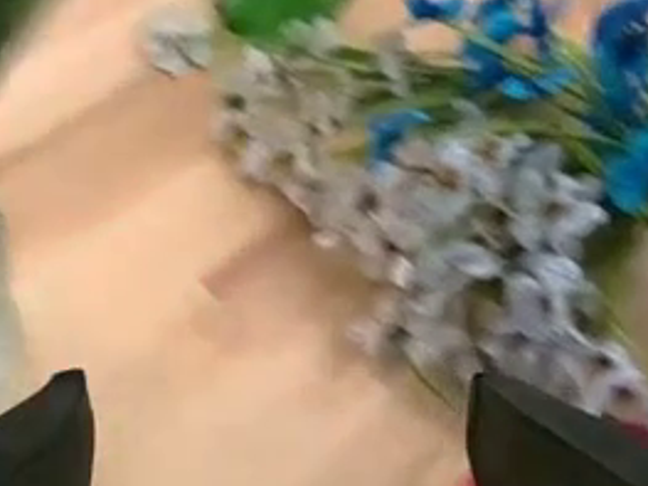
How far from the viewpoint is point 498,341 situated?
1.118ft

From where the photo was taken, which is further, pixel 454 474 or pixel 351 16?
pixel 351 16

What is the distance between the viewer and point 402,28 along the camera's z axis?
0.444m

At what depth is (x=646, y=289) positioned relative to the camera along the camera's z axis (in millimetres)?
415

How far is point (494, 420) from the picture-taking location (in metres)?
0.100

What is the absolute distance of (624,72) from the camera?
36.2cm

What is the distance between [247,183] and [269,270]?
1.72 inches

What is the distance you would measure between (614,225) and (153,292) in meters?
0.214

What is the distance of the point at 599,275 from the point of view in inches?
15.41

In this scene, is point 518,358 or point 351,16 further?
point 351,16

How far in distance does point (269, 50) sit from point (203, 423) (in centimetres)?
18.6

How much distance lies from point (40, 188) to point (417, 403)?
0.605 ft

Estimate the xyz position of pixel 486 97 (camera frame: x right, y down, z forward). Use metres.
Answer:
(0.077, -0.071, 0.406)

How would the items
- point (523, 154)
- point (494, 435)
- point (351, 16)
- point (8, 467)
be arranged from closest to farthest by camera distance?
point (8, 467)
point (494, 435)
point (523, 154)
point (351, 16)

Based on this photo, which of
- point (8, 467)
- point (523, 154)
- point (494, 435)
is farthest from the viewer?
point (523, 154)

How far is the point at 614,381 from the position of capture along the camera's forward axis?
1.040 ft

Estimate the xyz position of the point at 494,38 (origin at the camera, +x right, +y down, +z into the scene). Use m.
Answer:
(0.080, -0.098, 0.400)

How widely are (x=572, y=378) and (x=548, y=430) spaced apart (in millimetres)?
248

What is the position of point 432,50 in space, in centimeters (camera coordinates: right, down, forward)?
(5.6, -10.3, 44.5)

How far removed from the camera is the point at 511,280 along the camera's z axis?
0.331 meters

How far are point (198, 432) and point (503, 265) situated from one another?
141 mm

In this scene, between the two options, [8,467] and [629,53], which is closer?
[8,467]

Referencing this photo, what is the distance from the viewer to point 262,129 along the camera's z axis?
14.55 inches
